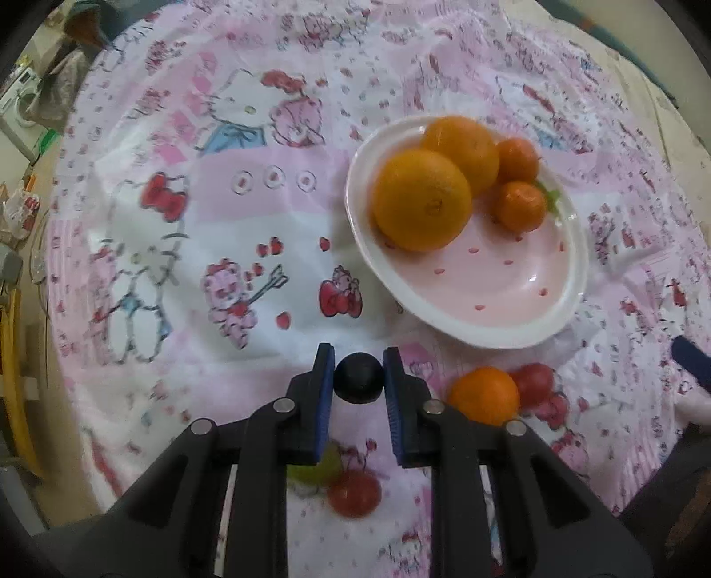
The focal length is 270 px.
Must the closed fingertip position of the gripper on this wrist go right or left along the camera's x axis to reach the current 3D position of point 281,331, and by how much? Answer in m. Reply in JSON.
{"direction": "left", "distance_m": 0.043}

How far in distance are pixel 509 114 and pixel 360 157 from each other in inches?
8.24

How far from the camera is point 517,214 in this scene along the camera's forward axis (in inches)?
6.76

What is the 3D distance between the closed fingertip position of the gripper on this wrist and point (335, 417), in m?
0.044

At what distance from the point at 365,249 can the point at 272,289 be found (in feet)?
0.193

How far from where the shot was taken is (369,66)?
21.9 cm

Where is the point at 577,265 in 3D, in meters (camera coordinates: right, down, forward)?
(0.174, -0.015, 0.164)

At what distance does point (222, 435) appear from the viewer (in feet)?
0.219

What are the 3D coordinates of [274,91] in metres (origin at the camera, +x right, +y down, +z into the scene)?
(-0.075, -0.176, 0.196)

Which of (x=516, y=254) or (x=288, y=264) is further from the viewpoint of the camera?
(x=516, y=254)

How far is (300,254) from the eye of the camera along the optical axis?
0.530ft

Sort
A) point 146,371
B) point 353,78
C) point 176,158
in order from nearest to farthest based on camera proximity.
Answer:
point 146,371 → point 176,158 → point 353,78

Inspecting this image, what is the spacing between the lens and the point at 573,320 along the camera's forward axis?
167mm

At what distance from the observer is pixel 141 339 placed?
124mm

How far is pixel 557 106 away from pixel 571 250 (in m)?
0.259

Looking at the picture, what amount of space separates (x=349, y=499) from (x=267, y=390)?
7.5cm

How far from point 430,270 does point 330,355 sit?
96mm

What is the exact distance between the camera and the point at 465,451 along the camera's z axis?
0.186 ft

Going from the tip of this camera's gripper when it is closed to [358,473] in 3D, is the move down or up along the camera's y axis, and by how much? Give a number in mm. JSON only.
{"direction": "down", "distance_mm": 67}

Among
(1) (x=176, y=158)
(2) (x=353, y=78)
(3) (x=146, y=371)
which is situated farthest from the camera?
(2) (x=353, y=78)

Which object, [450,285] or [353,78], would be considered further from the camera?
[353,78]

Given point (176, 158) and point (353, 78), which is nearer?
point (176, 158)

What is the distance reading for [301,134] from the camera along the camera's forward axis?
18.5cm

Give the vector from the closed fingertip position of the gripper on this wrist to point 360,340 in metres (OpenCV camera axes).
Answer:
(0.002, -0.003, 0.027)

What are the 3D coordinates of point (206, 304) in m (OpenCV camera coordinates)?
(-0.088, 0.011, 0.142)

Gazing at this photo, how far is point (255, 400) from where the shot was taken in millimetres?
136

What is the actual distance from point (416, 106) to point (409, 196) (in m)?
0.145
